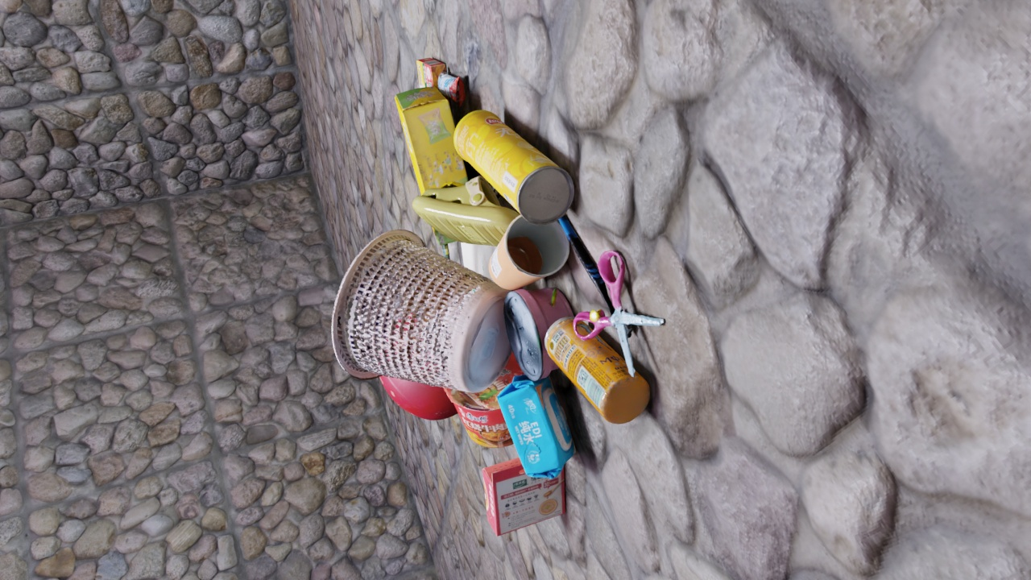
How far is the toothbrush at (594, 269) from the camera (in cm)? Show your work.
Edge pixels: (560, 218), (632, 335)
True size across the view ≈ 15.0 cm
Apparent size = √((632 - 560)² + (335 - 218)²) = 137 px
Focal length ≈ 740 px
Depth = focal length · true size / apparent size = 740 · 15.0 / 137 = 81.0 cm
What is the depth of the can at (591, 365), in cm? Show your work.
Edge pixels: (551, 325), (641, 414)
True size across the view ≈ 13.8 cm
Apparent size = √((641 - 551)² + (414 - 325)²) = 127 px
Depth = focal length · true size / apparent size = 740 · 13.8 / 127 = 80.4 cm
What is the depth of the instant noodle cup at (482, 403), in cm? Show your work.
Edge pixels: (513, 354), (484, 447)
True size across the view ≈ 14.7 cm
Apparent size = √((513 - 484)² + (447 - 354)²) = 97 px
Depth = focal length · true size / apparent size = 740 · 14.7 / 97 = 112.1 cm
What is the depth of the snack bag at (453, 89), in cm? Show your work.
Edge pixels: (438, 75), (466, 97)
True size across the view ≈ 5.3 cm
Apparent size = √((466 - 438)² + (97 - 75)²) = 36 px
Depth = focal length · true size / apparent size = 740 · 5.3 / 36 = 108.9 cm
